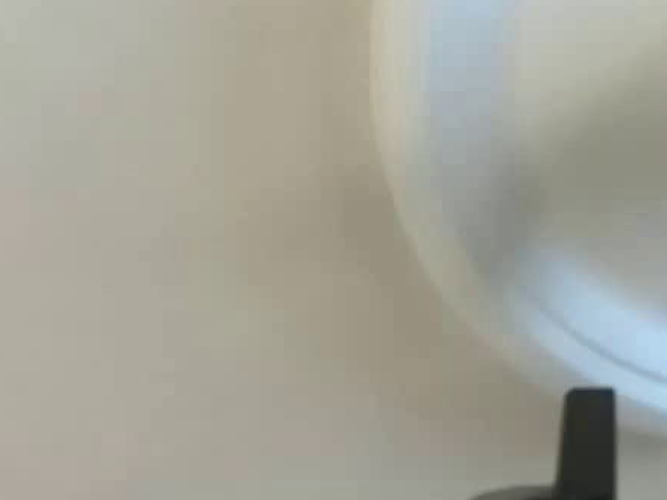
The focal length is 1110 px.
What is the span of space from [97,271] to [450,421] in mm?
101

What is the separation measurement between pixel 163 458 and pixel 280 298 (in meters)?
0.063

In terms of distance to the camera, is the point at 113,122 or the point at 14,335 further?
the point at 14,335

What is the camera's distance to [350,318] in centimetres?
30.1

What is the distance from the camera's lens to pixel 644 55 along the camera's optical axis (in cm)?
26.0

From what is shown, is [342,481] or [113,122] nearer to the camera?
[113,122]

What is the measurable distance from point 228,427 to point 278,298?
0.045 m

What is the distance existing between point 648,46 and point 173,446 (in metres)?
0.169

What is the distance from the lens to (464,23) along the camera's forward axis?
0.827 ft

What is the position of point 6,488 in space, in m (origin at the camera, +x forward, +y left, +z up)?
(0.333, 0.087, -0.067)

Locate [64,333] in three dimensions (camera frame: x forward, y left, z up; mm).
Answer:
(307, 66, -22)

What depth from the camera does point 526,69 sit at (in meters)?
0.264

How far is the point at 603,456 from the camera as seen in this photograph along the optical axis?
13.6cm

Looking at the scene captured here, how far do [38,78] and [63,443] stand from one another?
105 millimetres

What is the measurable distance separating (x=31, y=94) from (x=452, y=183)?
0.095 metres

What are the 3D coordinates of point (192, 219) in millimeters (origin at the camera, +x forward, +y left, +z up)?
(289, 33, 7)

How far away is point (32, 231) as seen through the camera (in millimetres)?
292

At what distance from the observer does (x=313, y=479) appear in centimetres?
33.0

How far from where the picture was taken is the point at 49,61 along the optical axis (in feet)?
0.886

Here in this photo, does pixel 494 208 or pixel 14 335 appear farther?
pixel 14 335

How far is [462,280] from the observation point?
27.8 cm
